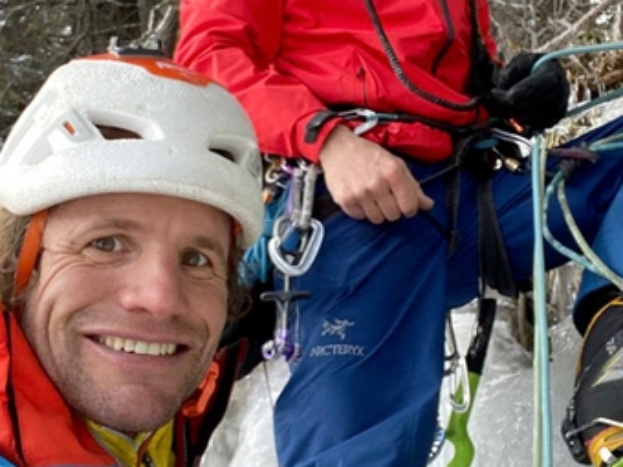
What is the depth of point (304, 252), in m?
2.381
